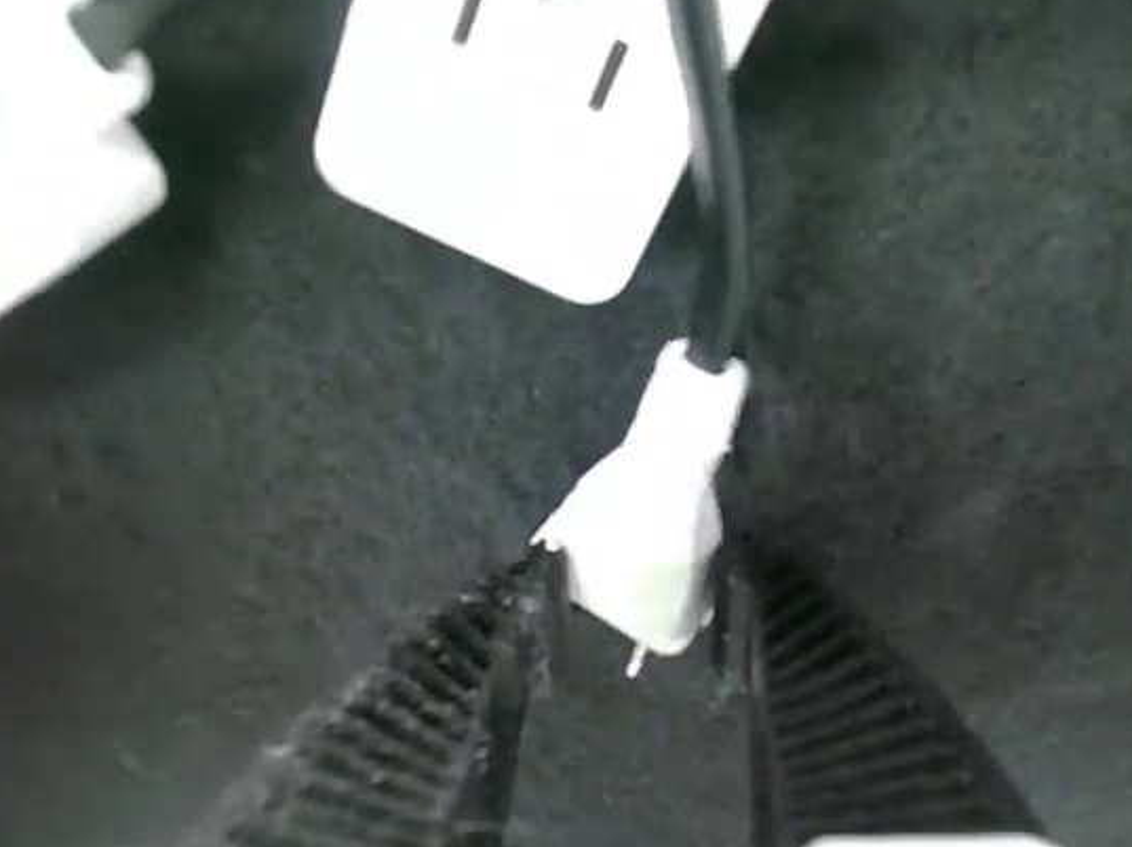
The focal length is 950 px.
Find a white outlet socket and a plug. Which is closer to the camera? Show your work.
White outlet socket: at (506, 112), depth: about 8.9 cm
Plug: at (637, 525), depth: about 11.3 cm
Comparison: 8.9 < 11.3
Closer: white outlet socket
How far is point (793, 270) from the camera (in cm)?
10.2
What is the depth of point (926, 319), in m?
0.104
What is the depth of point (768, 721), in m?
0.096
